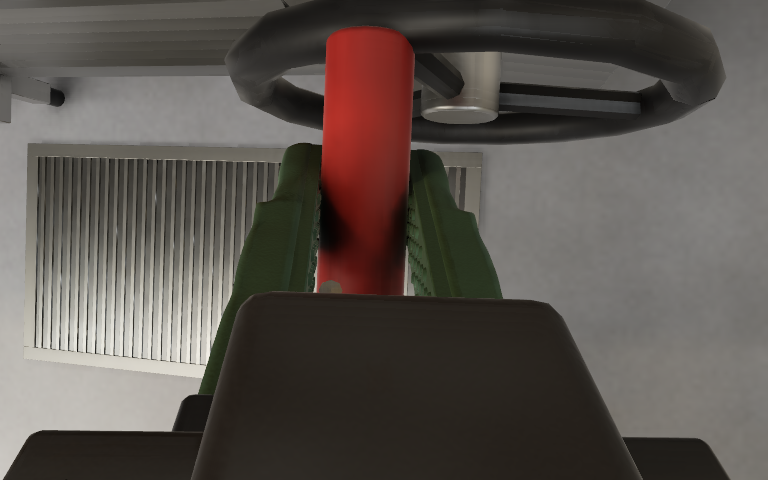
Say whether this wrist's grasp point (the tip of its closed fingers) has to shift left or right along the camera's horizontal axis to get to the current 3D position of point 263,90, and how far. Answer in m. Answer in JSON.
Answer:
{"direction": "left", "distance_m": 0.039}

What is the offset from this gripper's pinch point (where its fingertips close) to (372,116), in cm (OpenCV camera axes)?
(0.4, -1.0, -3.2)

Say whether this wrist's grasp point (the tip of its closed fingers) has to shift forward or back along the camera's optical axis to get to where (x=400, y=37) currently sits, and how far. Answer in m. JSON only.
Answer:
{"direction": "back", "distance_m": 0.030}

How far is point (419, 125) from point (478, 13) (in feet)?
0.544

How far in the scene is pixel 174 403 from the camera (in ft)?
2.659

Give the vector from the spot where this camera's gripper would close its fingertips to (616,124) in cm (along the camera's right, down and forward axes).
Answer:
(11.2, -3.1, 7.8)

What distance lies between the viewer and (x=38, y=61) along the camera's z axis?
0.614m

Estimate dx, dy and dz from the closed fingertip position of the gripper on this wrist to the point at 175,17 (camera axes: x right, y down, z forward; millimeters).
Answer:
(-166, -163, 279)

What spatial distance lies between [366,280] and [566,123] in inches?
6.99

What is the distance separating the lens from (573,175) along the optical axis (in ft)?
2.266

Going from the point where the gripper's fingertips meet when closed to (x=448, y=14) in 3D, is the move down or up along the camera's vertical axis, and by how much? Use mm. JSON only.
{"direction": "up", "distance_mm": 34}

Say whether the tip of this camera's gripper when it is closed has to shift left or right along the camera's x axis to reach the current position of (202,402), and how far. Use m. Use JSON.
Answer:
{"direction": "left", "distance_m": 0.019}

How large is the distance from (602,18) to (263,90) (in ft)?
0.396

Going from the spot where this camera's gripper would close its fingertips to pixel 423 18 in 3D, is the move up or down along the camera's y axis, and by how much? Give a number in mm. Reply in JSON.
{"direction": "up", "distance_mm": 34}

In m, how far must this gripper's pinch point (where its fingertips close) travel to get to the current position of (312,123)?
0.110

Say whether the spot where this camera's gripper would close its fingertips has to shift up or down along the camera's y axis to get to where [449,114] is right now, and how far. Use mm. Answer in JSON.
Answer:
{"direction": "up", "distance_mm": 29}

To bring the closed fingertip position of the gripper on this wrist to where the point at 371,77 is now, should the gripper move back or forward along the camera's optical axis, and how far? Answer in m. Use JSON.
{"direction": "back", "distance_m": 0.033}

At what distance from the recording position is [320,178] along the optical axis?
0.152 meters

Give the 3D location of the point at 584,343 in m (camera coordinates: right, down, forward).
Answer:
(0.258, 0.133, 0.694)

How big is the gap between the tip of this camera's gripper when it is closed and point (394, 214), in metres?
0.033
